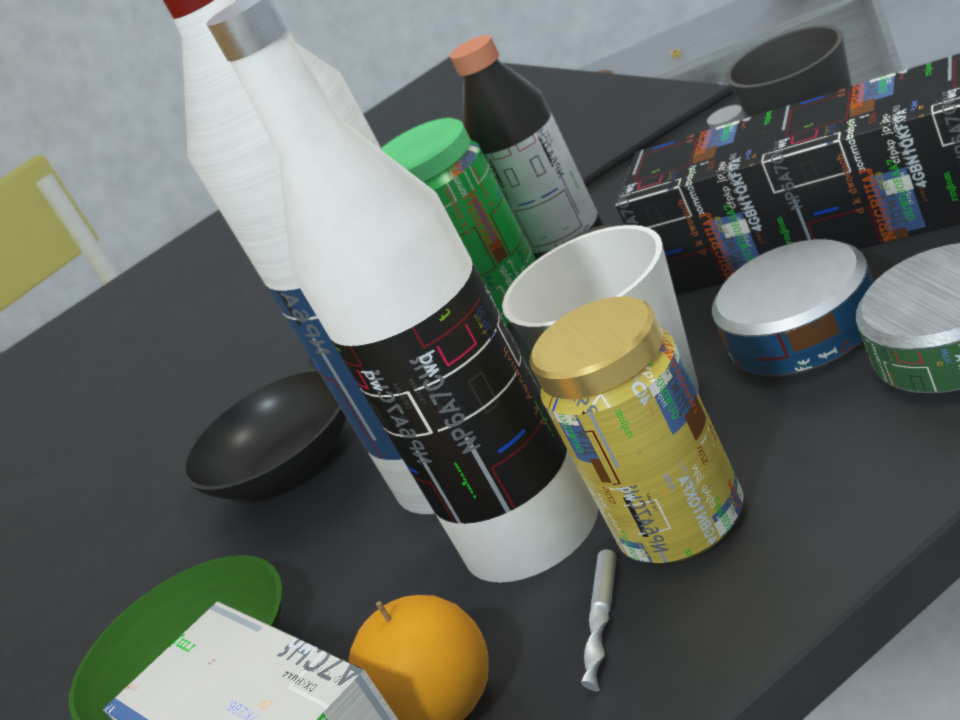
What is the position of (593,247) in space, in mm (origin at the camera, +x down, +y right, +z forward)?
(-62, 62, 768)

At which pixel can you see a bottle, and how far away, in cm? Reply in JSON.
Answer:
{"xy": [411, 318], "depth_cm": 62.1}

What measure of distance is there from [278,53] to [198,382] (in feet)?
1.74

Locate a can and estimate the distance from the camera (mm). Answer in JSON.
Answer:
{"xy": [793, 308], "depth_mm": 718}

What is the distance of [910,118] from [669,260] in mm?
164

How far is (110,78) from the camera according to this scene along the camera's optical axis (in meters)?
3.77

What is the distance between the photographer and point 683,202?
2.685ft

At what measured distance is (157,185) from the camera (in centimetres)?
392.3

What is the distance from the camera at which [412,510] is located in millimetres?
788

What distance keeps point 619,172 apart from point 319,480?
0.35 metres

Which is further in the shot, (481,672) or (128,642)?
(128,642)

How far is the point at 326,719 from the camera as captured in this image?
0.55 meters

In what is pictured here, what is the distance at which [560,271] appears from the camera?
77.2 cm

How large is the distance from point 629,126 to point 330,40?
270.0cm

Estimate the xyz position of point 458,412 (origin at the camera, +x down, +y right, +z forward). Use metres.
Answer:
(0.024, -0.010, 0.645)

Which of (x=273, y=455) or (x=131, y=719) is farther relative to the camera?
(x=273, y=455)

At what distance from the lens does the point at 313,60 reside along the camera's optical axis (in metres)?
0.69

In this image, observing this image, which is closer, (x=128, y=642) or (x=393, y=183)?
(x=393, y=183)

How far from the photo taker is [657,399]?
0.60 meters
